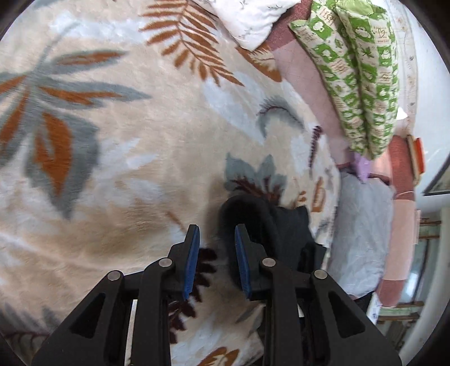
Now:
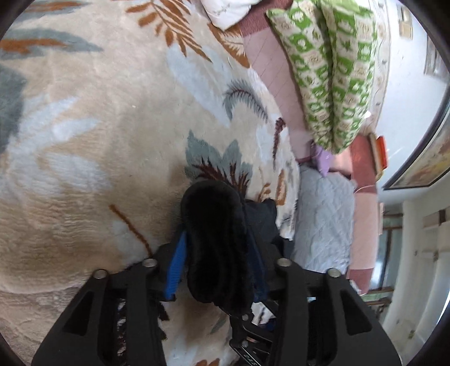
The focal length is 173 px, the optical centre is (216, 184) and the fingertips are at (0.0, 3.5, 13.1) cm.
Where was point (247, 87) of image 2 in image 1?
[281, 101]
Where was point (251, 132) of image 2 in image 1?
[286, 145]
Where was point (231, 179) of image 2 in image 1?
[266, 190]
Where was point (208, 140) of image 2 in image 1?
[244, 158]
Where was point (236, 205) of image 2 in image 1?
[260, 213]
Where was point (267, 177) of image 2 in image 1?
[303, 186]
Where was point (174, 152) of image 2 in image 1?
[215, 171]
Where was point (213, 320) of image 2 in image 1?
[240, 310]
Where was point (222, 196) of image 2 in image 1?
[252, 206]
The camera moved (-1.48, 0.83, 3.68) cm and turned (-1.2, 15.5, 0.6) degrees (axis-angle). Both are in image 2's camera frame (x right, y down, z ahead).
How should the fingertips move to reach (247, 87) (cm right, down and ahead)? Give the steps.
In image 1: (281, 101)
Lens distortion: too large to triangulate
Depth by eye: about 27.8 cm
Right of the camera: about 5.8 cm
Down from the camera: about -17.9 cm
From the fingertips = (right, down, depth) - fingertips = (5.8, -17.9, 27.8) - (0.0, 3.5, 13.1) = (5.8, -21.4, 14.7) cm
Between the fingers? no
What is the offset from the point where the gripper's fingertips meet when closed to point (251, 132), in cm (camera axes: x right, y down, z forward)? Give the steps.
In image 1: (286, 145)
Lens distortion: too large to triangulate
Depth by eye: about 27.5 cm
Right of the camera: about 5.8 cm
Down from the camera: about -8.6 cm
From the fingertips = (right, down, depth) - fingertips = (5.8, -8.6, 27.5) - (0.0, 3.5, 13.1) = (5.8, -12.1, 14.4) cm
Between the fingers? no
